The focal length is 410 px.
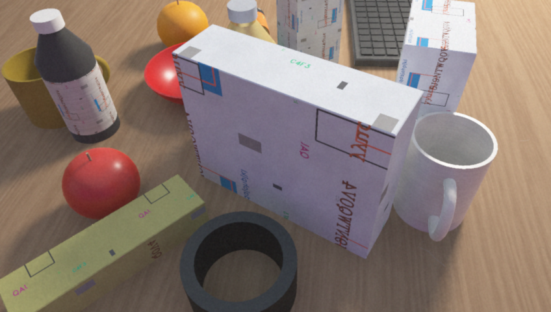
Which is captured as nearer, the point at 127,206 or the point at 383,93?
the point at 383,93

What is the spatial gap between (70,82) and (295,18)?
11.43 inches

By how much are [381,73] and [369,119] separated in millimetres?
345

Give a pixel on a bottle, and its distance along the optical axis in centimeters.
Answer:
(73, 79), 46.1 centimeters

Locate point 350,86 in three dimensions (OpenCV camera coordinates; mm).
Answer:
(58, -54, 322)

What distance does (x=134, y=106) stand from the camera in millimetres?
577

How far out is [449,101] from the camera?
39.8cm

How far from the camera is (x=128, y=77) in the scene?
2.055ft

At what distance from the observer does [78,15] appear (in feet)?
2.523

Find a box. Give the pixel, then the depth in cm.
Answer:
[297, 132], 33.9 cm

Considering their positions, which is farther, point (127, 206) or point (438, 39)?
point (127, 206)

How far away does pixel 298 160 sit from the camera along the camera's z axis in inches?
14.22

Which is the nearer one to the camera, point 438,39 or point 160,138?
point 438,39

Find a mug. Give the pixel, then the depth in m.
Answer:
[436, 176], 0.365 m

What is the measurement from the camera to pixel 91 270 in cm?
36.1

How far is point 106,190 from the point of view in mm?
401

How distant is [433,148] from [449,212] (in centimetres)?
10.5

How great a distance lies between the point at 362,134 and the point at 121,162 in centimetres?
25.0

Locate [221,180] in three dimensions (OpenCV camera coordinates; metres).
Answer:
(-0.061, 0.027, 0.463)

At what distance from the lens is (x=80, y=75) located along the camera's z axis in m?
0.463
